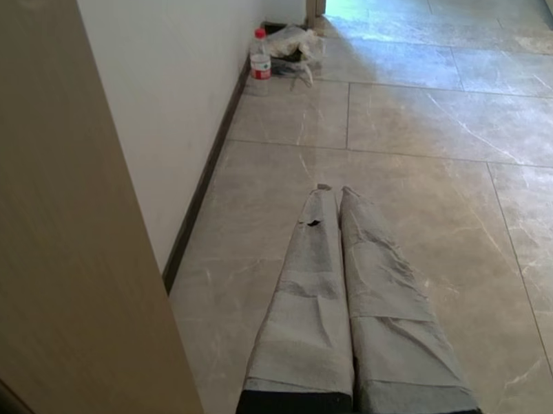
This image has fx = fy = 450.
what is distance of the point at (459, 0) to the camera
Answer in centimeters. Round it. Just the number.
227
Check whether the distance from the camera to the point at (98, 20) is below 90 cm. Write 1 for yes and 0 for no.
1
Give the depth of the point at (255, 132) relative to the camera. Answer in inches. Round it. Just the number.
55
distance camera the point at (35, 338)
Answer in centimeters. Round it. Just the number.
26
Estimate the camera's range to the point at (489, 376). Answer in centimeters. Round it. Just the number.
81
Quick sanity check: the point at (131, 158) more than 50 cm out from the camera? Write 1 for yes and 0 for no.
1
